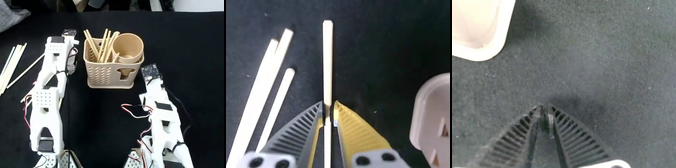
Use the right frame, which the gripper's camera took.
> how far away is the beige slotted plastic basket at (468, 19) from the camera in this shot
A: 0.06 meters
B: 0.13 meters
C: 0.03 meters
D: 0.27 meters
B: 0.13 meters
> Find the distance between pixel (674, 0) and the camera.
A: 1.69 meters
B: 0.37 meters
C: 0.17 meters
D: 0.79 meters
C: 0.17 meters
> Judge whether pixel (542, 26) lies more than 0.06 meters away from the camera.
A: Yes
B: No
A: Yes
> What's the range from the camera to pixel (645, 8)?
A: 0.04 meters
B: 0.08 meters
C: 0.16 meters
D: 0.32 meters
C: 0.16 meters
